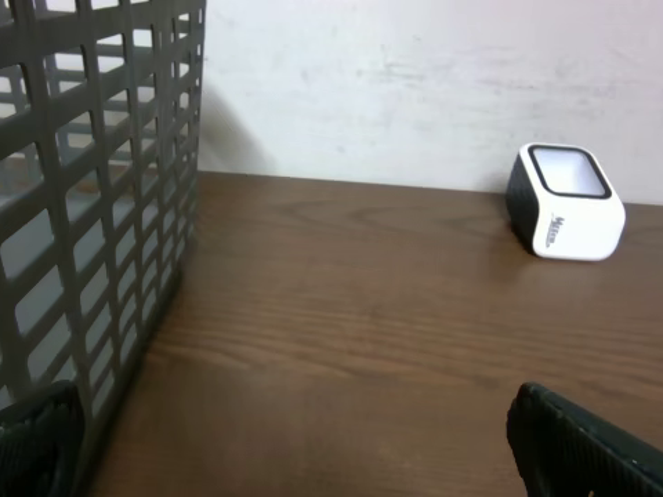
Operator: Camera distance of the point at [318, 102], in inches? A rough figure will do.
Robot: Around 21 inches.
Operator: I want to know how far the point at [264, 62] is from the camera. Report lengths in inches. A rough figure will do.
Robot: Around 20 inches.
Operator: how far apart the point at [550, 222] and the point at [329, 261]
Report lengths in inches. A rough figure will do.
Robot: It's about 9 inches.
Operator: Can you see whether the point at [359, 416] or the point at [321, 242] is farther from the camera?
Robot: It's the point at [321, 242].
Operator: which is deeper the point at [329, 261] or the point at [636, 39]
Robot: It's the point at [636, 39].
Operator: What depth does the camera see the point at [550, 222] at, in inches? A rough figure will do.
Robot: Close to 18 inches.
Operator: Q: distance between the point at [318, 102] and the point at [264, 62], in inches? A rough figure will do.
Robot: About 3 inches, straight-line.
